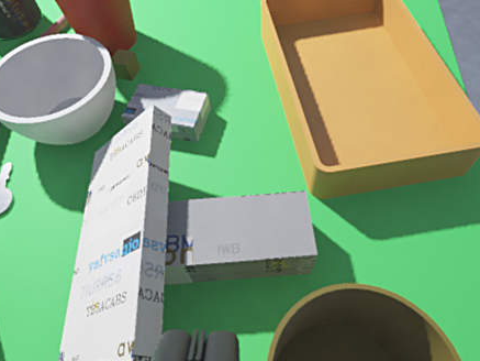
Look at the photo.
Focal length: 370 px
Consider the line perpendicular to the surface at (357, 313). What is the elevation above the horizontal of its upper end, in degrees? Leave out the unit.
0
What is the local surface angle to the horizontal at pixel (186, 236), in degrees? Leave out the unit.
0
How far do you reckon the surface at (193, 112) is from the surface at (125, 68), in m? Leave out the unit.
0.097
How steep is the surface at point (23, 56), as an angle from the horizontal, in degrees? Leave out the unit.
85
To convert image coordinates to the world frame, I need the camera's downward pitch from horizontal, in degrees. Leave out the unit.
56
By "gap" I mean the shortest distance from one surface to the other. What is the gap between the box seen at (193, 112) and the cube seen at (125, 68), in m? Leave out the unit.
0.031
